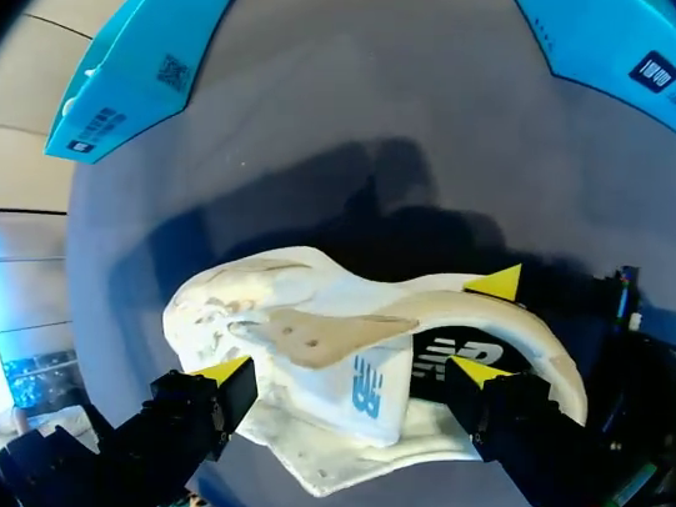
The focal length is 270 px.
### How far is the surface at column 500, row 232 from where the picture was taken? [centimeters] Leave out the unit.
16.3

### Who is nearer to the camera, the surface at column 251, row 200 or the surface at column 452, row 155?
surface at column 452, row 155

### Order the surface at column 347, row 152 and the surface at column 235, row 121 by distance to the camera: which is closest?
surface at column 347, row 152

